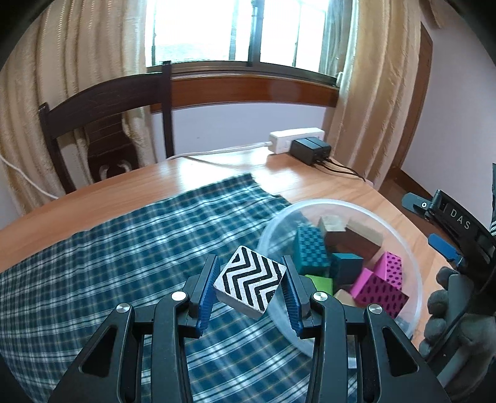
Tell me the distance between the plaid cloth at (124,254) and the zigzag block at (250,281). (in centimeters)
Somewhere around 20.2 centimeters.
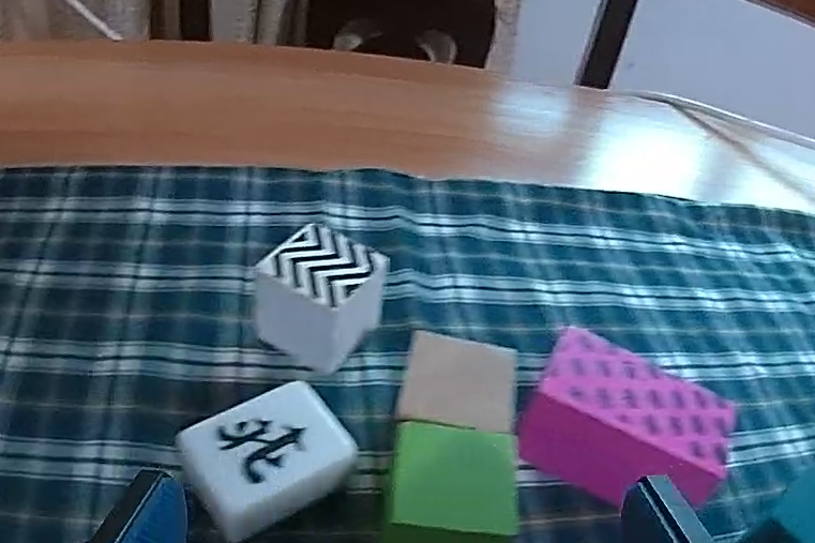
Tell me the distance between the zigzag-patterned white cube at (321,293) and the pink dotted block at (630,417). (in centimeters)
Somewhere around 9.4 centimeters.
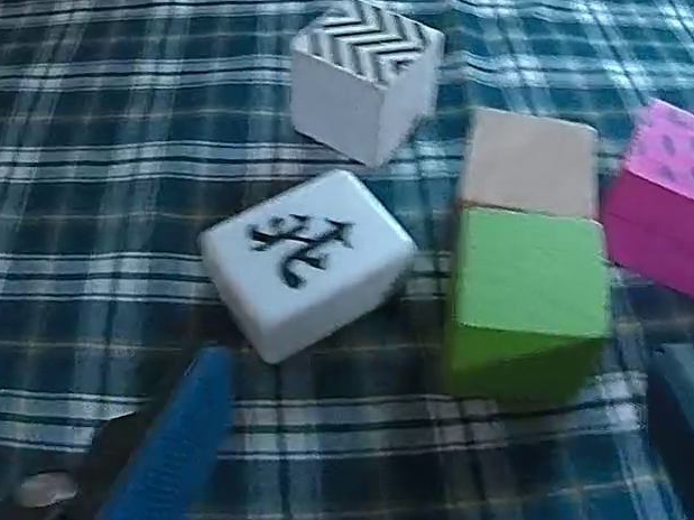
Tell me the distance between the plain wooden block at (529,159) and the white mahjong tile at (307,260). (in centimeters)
Somewhere around 5.5 centimeters.
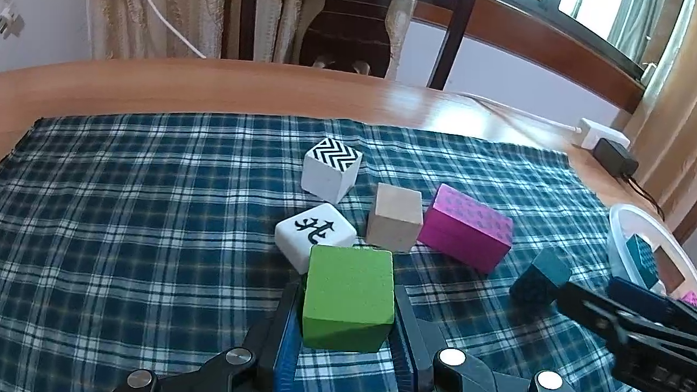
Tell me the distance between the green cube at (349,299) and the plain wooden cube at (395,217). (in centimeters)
Somewhere around 9.6 centimeters.
